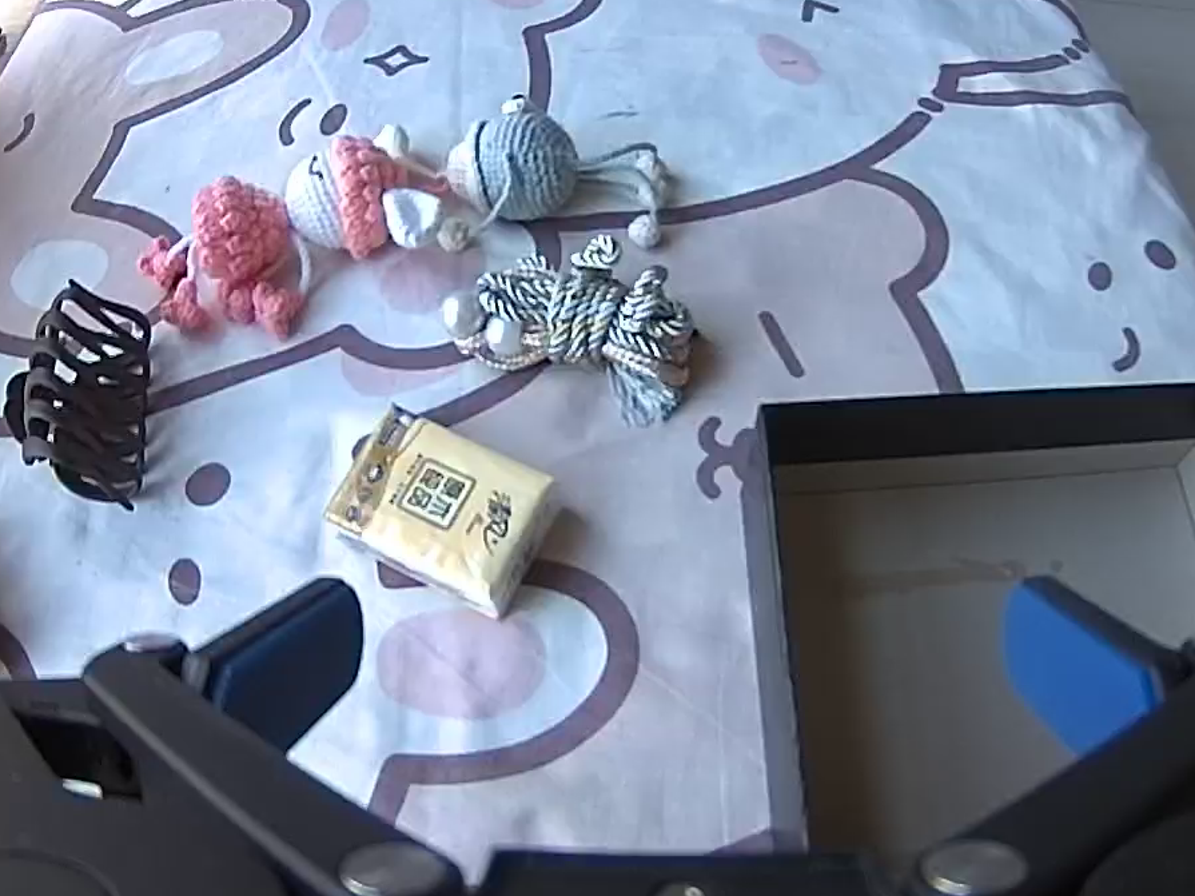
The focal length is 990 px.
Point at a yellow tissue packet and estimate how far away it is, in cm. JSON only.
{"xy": [430, 501], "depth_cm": 34.0}
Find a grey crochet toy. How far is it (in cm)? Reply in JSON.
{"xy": [520, 170], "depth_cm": 41.9}
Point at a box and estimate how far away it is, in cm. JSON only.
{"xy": [912, 513], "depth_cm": 36.9}
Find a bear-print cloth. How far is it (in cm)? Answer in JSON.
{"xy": [920, 188], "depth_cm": 47.4}
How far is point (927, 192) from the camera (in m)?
0.472
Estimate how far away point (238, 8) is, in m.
0.547
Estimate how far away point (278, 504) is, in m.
0.363
